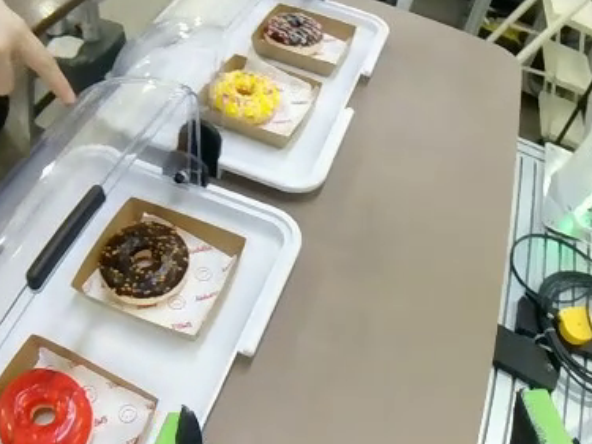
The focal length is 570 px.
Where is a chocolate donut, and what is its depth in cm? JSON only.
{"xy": [142, 258], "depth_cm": 57.4}
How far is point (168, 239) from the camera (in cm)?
58.8
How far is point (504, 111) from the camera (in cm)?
88.3
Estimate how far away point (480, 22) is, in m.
2.165
